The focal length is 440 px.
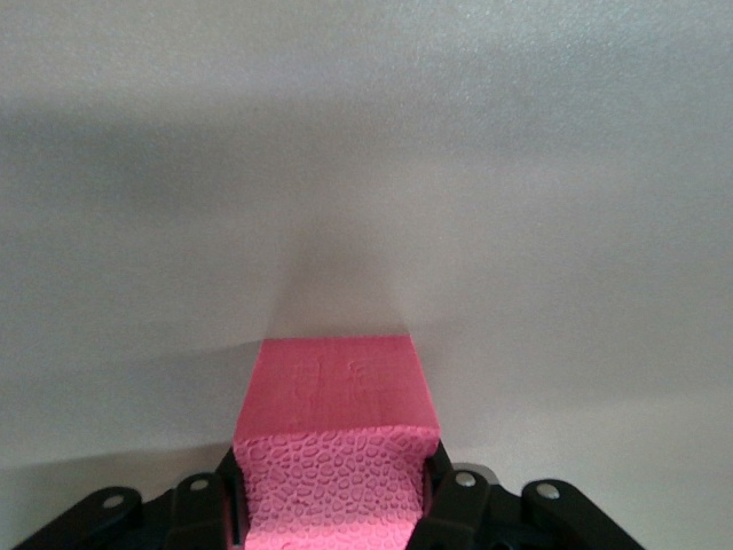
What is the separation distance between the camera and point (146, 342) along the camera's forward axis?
17.0 centimetres

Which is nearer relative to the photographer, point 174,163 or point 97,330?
point 174,163

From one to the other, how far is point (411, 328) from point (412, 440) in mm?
58

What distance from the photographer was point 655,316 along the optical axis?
0.590 feet

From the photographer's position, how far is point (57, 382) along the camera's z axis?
0.577 feet

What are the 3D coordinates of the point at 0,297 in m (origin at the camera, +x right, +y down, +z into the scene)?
(-0.135, 0.008, 0.161)

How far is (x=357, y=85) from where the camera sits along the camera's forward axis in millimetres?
140

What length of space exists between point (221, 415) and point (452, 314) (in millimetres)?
105

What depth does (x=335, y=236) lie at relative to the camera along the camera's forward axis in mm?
159

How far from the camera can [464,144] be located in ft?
0.49

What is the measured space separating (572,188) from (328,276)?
0.09 metres

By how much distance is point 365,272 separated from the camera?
0.17 m

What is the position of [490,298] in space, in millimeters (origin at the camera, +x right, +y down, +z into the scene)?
(47, 8, 173)

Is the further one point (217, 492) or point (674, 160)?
point (674, 160)

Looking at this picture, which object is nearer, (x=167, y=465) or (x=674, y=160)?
(x=674, y=160)

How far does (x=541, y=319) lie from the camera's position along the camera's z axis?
17.7 centimetres

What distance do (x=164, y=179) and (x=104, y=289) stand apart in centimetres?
4.9

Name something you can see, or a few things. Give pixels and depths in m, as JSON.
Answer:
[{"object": "red block", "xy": [335, 441], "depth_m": 0.122}]
